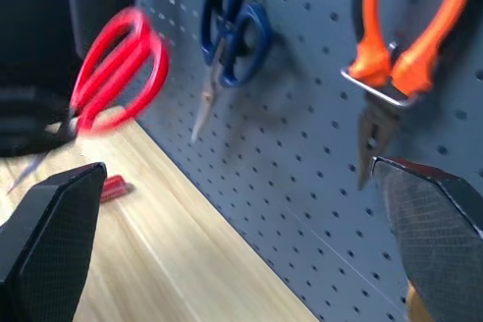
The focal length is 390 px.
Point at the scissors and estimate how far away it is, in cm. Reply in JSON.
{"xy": [101, 81], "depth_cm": 26.3}
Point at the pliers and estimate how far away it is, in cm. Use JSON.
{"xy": [406, 79], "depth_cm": 20.2}
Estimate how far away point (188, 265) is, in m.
0.411
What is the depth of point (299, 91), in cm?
29.6
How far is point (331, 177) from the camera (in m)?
0.298
